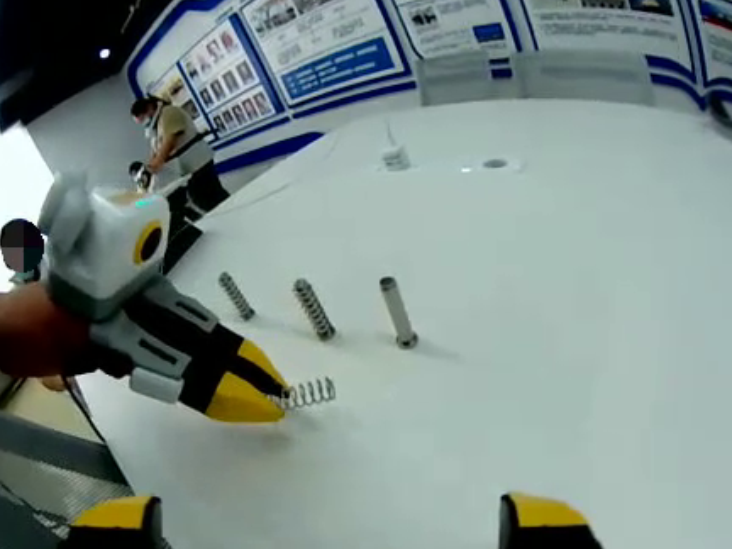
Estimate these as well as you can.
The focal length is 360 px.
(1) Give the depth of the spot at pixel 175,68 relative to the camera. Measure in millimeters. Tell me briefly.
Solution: The depth of the spot at pixel 175,68 is 2958 millimeters.
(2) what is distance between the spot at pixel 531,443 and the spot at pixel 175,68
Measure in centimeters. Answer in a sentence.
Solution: Measured in 3D, the distance from the spot at pixel 531,443 to the spot at pixel 175,68 is 418.8 centimeters.
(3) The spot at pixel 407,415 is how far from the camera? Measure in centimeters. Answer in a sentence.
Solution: Relative to the camera, the spot at pixel 407,415 sits at a depth of 21.4 centimeters.
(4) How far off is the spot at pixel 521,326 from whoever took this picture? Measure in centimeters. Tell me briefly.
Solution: The depth of the spot at pixel 521,326 is 24.6 centimeters.
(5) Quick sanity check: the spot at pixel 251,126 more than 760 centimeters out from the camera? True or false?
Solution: False.
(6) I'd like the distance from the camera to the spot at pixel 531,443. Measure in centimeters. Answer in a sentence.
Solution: Measured from the camera, the spot at pixel 531,443 is 17.1 centimeters away.
